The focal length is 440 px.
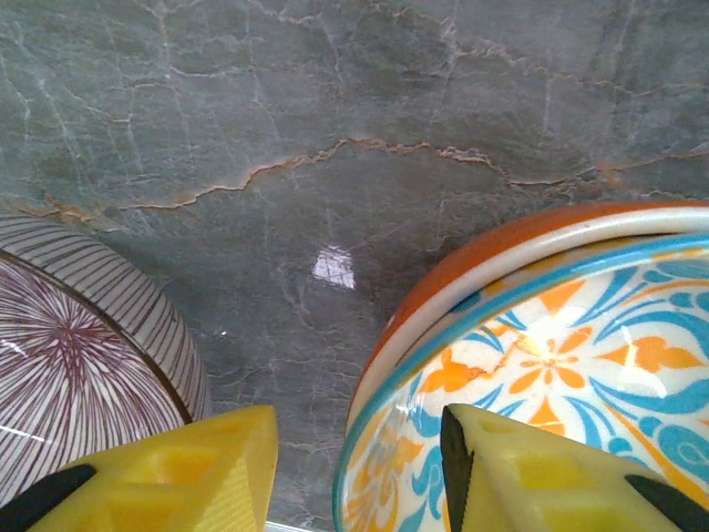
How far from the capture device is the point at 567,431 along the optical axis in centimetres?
13.1

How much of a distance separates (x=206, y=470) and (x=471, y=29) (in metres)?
0.115

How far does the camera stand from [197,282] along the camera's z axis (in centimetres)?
14.4

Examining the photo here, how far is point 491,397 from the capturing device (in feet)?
0.419

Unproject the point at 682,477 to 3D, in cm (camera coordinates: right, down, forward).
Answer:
(9.5, 5.9, 12.2)

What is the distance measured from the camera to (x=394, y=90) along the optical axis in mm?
117

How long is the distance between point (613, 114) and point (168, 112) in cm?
12.3

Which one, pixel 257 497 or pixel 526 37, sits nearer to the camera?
pixel 257 497

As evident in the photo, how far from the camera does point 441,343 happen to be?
0.081m

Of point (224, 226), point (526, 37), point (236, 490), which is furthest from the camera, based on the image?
point (224, 226)

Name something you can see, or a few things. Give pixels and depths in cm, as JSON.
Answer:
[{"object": "pink-brown striped bowl", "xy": [65, 366], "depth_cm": 14.4}, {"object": "orange bowl", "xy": [576, 333], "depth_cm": 11.7}]

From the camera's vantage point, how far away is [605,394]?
126mm

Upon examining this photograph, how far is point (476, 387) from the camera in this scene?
0.125 meters

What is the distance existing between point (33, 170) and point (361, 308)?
0.109 metres

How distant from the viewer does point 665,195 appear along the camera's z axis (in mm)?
129

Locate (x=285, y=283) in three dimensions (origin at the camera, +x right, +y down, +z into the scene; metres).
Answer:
(-0.021, 0.005, 0.144)

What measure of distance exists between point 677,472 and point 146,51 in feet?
0.613

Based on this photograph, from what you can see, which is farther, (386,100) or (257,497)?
(386,100)
